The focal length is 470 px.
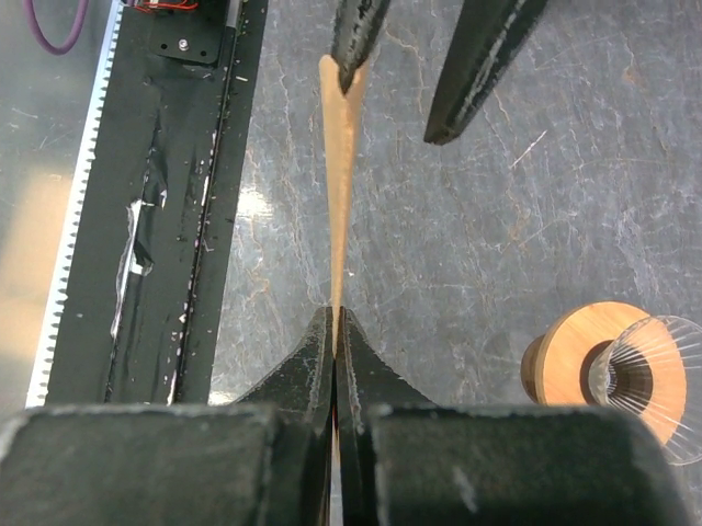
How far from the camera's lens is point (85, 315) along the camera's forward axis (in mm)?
438

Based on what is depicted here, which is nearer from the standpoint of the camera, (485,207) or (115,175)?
(115,175)

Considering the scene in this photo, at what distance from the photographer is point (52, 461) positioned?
1.24 inches

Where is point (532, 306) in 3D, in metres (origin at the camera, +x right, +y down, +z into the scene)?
(0.196, 0.047, 0.514)

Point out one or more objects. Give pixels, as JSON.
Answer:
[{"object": "edge-on coffee filter", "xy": [341, 164]}]

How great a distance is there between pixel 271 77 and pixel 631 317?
41.1 centimetres

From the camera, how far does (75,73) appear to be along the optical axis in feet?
1.541

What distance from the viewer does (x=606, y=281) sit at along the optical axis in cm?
53.2

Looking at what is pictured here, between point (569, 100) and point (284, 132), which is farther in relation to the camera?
point (569, 100)

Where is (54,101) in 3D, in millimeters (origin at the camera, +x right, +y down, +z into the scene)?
(-296, -162, 462)

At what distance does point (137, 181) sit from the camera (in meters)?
0.463

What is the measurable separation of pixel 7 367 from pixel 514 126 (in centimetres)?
57.4

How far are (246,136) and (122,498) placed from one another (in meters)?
0.495

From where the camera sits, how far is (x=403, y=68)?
53.0 centimetres

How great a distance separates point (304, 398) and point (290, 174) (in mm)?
432

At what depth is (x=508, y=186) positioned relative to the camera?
1.739 ft

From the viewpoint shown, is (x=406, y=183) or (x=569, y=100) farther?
(x=569, y=100)

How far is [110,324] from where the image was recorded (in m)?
0.440
